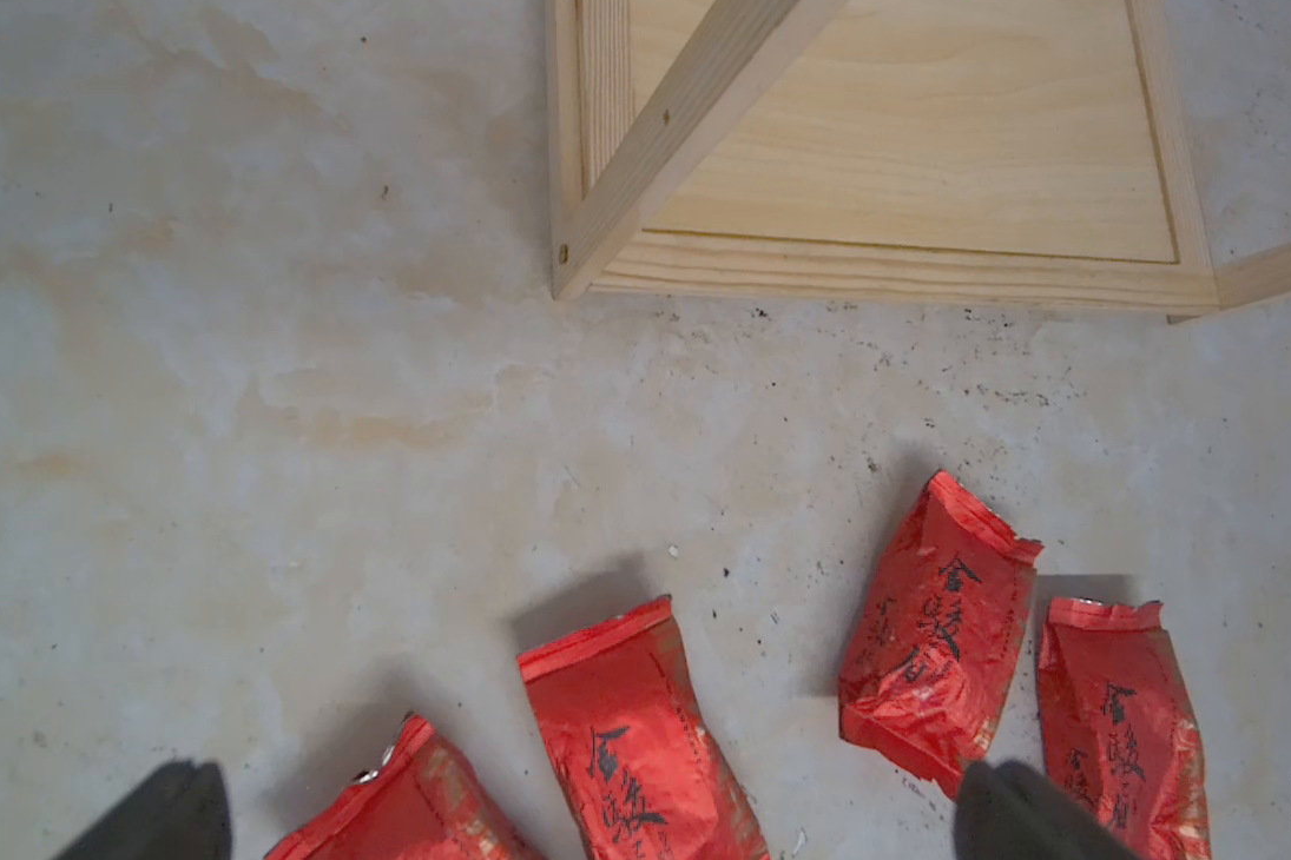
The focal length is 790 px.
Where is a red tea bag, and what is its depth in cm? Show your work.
Pixel: (931, 655)
Opposite edges: (895, 762), (987, 507)
Size in the image = sqrt((987 - 895)^2 + (762 - 507)^2) = 271 px
True size ≈ 9.3 cm
Depth = focal length * true size / size in the image = 790 * 9.3 / 271 = 27.1 cm
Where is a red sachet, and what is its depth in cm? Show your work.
Pixel: (679, 857)
Opposite edges: (580, 826), (729, 767)
Size in the image = sqrt((729 - 580)^2 + (826 - 767)^2) = 160 px
True size ≈ 5.0 cm
Depth = focal length * true size / size in the image = 790 * 5.0 / 160 = 24.7 cm
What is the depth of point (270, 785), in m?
0.24
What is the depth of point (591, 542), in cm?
27.7
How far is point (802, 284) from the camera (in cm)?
29.3
